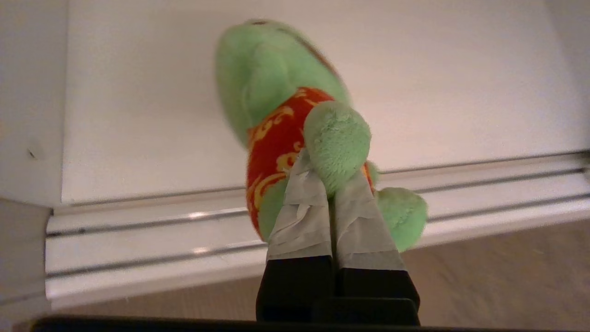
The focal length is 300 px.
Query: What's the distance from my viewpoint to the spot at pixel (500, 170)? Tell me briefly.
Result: Depth: 46.1 centimetres.
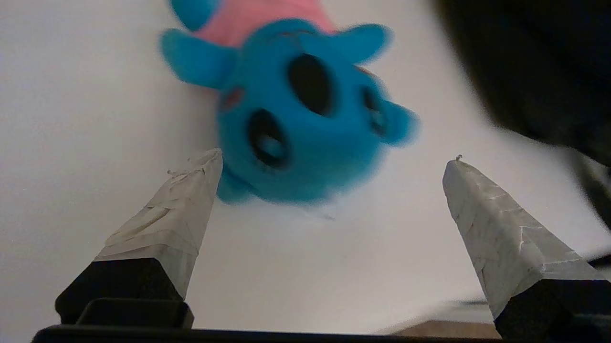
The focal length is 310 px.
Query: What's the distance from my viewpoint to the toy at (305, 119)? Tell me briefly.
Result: Depth: 16.3 centimetres.
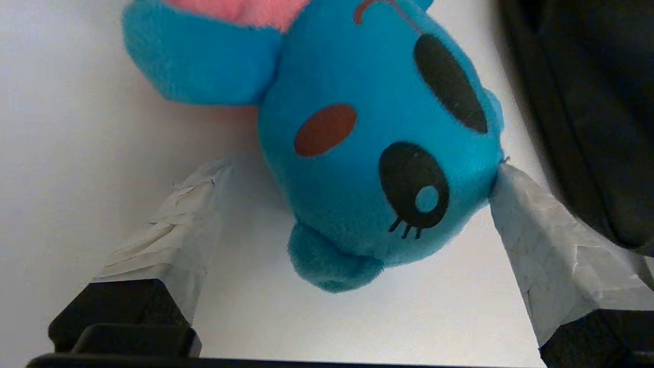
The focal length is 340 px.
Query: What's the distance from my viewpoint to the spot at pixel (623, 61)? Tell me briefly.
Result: Depth: 25.8 centimetres.
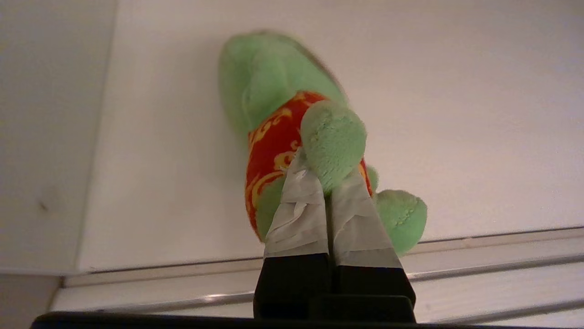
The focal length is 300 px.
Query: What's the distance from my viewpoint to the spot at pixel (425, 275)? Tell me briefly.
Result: Depth: 27.4 centimetres.
